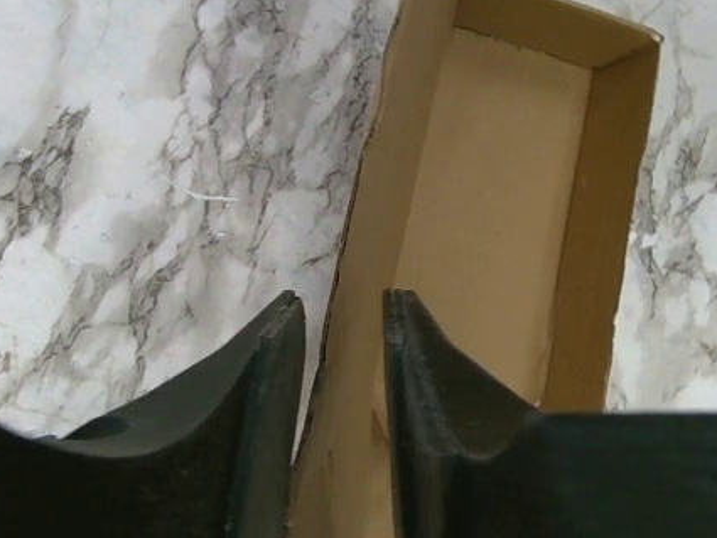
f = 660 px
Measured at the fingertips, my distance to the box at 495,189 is 20 centimeters.
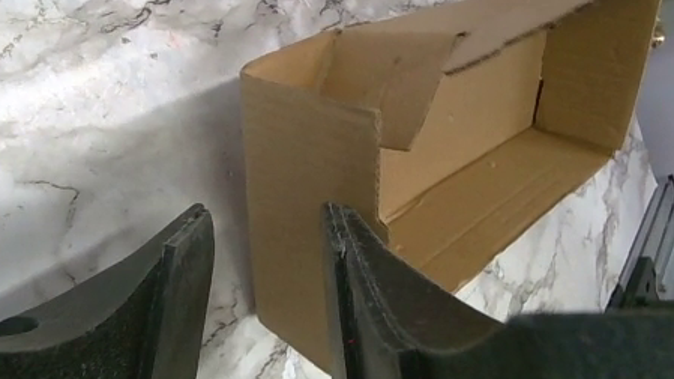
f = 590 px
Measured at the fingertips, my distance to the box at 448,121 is 15 centimeters.
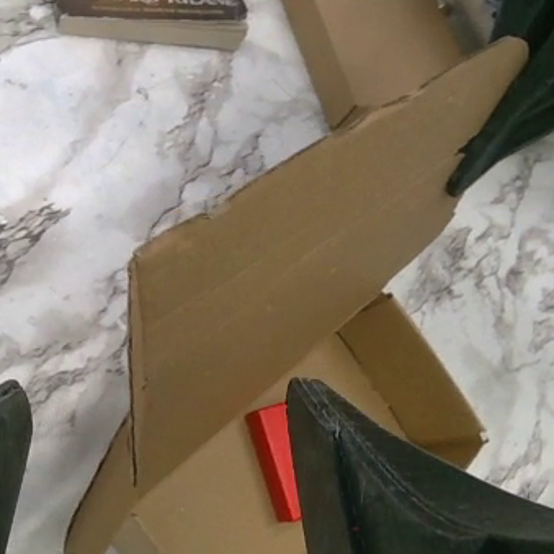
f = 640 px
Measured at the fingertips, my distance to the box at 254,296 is 6 centimeters.
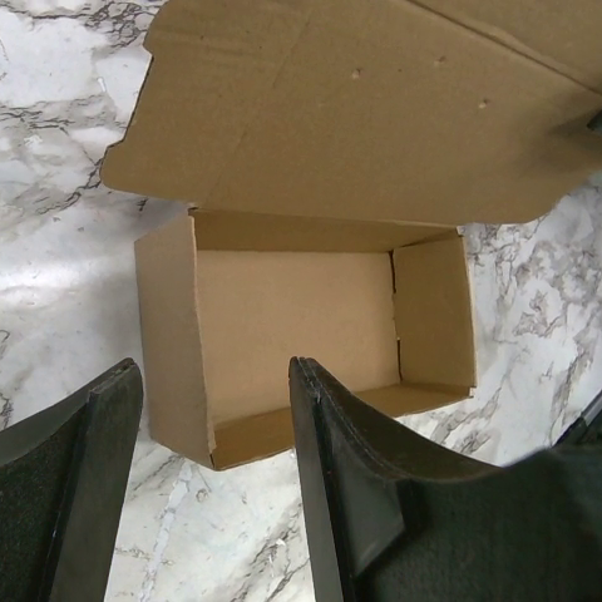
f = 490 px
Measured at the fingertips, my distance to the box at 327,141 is 9 centimeters.
